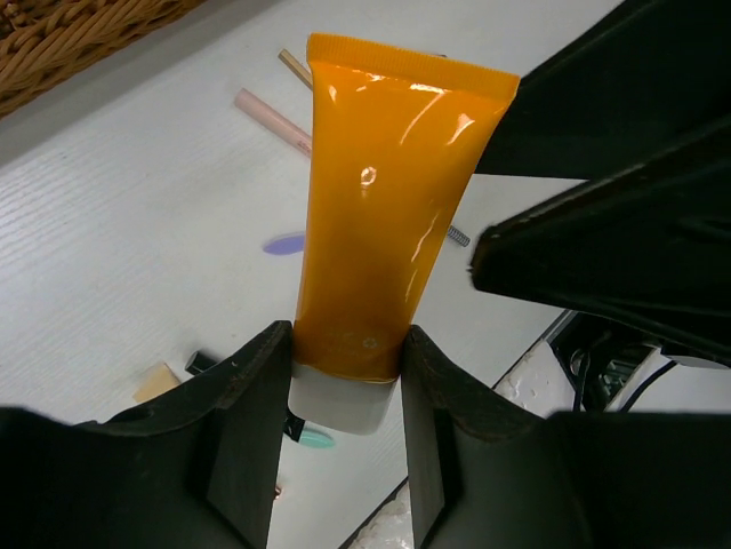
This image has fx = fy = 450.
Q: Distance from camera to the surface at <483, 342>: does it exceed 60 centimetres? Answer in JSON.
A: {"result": false}
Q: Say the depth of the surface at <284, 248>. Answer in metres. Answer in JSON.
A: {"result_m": 0.333}
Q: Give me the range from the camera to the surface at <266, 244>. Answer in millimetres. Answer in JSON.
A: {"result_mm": 327}
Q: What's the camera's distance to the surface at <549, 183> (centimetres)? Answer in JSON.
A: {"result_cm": 44.4}
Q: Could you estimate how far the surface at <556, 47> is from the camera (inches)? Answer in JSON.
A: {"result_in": 17.4}
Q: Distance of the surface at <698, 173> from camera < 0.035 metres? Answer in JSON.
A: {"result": false}
